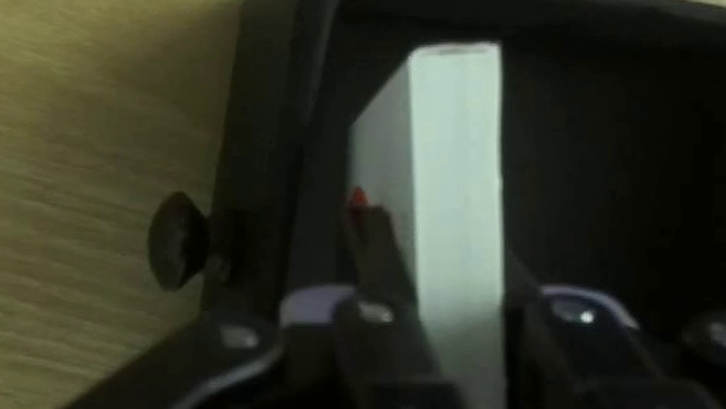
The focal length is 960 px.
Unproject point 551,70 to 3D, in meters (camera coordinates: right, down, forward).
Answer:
(0.054, -0.040, 0.288)

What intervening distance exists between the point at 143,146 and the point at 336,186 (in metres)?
0.054

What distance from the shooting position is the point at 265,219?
19.9 cm

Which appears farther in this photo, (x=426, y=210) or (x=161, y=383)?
(x=426, y=210)

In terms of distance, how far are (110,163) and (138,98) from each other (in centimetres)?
1.9

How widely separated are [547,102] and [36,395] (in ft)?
0.546

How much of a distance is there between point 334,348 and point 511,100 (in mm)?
175

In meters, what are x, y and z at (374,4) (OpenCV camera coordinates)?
(0.003, -0.051, 0.246)

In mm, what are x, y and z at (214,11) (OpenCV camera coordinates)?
(-40, -52, 256)

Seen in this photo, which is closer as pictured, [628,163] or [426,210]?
[426,210]

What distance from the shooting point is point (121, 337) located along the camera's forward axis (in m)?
0.257

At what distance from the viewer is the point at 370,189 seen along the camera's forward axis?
17.3cm

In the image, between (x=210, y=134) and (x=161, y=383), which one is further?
(x=210, y=134)

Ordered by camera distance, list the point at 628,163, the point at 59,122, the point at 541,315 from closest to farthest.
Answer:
the point at 541,315 < the point at 59,122 < the point at 628,163

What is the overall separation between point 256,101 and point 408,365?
0.116 m

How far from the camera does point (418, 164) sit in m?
0.142

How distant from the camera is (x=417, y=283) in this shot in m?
0.143

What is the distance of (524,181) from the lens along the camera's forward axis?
29.0 centimetres

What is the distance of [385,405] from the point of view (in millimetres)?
102

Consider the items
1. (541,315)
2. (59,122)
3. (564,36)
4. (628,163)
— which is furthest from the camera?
(628,163)

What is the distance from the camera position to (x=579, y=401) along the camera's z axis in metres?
0.112

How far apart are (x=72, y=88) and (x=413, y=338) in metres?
0.153

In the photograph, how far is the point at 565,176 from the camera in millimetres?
294
